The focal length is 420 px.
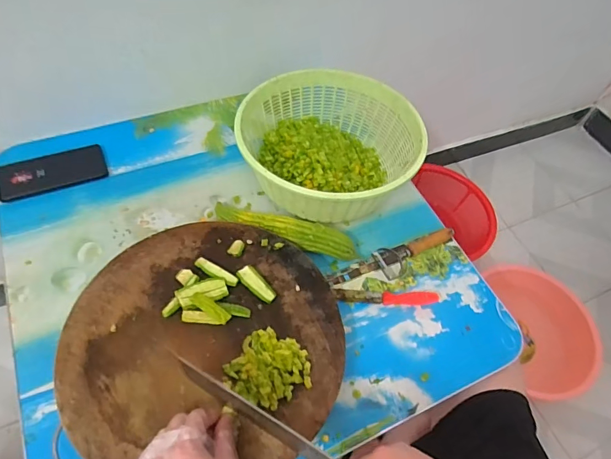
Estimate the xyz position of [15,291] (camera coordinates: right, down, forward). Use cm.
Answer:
(-40.3, 8.5, 58.7)

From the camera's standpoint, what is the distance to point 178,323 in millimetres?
533

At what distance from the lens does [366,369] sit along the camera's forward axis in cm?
58.0

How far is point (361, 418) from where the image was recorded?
544 mm

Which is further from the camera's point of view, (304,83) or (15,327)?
(304,83)

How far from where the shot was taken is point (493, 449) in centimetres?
55.5

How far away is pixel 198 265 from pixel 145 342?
11.7cm

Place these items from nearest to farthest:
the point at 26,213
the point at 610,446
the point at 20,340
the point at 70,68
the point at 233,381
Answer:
the point at 233,381
the point at 20,340
the point at 26,213
the point at 70,68
the point at 610,446

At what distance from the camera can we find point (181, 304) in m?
0.537

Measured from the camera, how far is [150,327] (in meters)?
0.528

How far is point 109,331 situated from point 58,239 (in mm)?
205

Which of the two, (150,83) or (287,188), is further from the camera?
(150,83)

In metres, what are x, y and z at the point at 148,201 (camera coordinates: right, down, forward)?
(-0.254, -0.045, 0.687)

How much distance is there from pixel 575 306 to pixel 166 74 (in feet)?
3.458

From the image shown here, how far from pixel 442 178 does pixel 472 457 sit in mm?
884

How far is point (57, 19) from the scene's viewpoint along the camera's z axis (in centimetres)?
70.6

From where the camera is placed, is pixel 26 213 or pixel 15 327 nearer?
pixel 15 327

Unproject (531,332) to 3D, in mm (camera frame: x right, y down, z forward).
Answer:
(572, 261, 1070)

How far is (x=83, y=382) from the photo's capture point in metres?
0.489

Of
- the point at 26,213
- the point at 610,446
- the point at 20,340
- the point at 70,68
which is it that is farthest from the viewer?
the point at 610,446

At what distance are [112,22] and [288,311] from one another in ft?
1.961

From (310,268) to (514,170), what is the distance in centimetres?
104.0

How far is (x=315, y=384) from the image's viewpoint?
51.4cm
